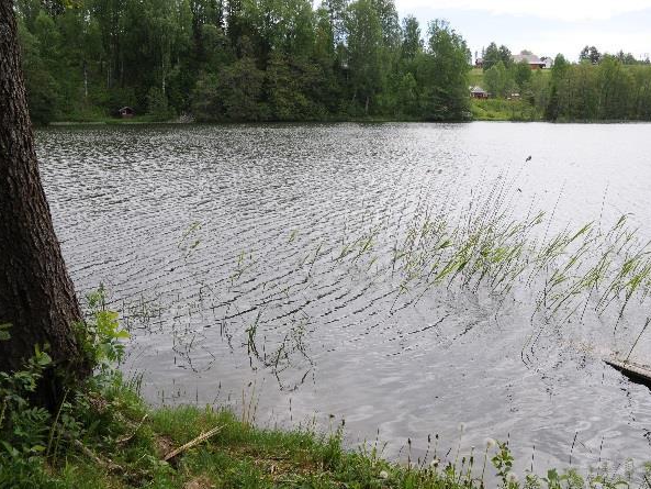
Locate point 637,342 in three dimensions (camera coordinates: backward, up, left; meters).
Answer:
(-13.36, -2.34, -7.48)

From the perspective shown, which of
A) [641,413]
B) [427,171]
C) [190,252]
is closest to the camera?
[641,413]

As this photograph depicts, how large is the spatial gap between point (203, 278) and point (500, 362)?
8825 mm

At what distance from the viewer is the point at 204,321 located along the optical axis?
13.6 meters

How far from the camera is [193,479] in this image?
19.7 ft

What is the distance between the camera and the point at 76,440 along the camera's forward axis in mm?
5751

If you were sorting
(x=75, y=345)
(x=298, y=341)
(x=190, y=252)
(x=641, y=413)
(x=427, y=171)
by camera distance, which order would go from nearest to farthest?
(x=75, y=345)
(x=641, y=413)
(x=298, y=341)
(x=190, y=252)
(x=427, y=171)

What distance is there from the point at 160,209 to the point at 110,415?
2036 centimetres

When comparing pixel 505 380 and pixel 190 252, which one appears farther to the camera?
pixel 190 252

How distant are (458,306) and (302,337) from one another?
16.2ft

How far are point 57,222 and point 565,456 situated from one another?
67.2 ft

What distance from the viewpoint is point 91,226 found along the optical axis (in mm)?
22140

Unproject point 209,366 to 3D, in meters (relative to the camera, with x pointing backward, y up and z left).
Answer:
(-11.38, -2.48, 2.37)

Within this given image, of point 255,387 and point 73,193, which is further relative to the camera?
point 73,193

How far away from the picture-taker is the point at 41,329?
5788 millimetres

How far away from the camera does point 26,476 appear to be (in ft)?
15.9

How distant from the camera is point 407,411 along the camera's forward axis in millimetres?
10048

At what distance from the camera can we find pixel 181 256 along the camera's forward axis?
1873cm

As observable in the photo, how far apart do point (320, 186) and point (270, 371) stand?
74.8 ft

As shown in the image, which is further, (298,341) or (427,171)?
(427,171)

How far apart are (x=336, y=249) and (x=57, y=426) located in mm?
14928

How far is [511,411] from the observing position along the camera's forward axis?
10156mm

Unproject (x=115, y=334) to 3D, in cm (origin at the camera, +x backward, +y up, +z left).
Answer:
(-621, -100, 233)
